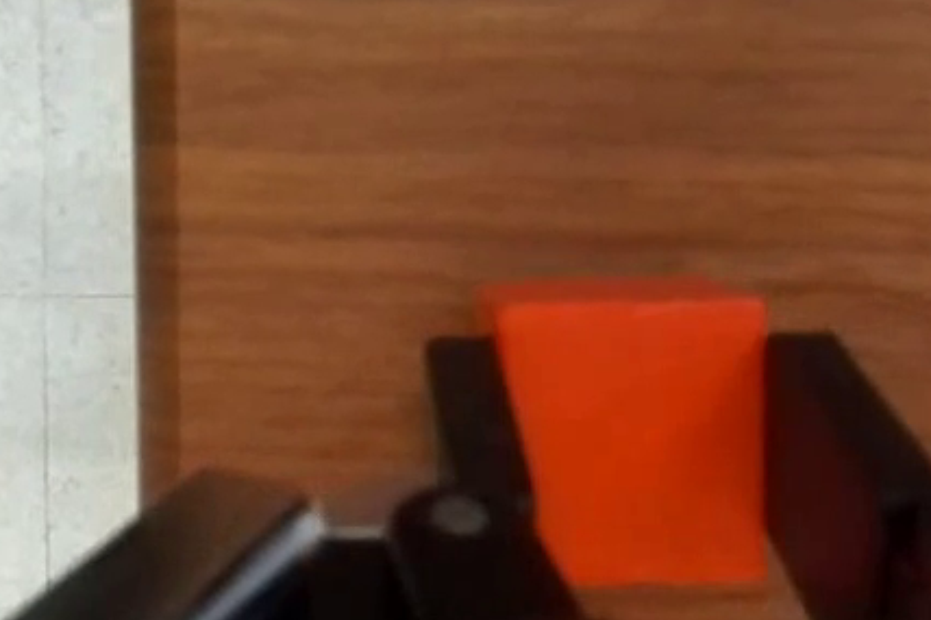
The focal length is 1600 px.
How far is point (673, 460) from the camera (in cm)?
16.9
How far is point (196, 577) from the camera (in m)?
0.12
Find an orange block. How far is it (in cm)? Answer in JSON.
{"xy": [631, 351], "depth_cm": 16.8}
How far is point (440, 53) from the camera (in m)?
0.20
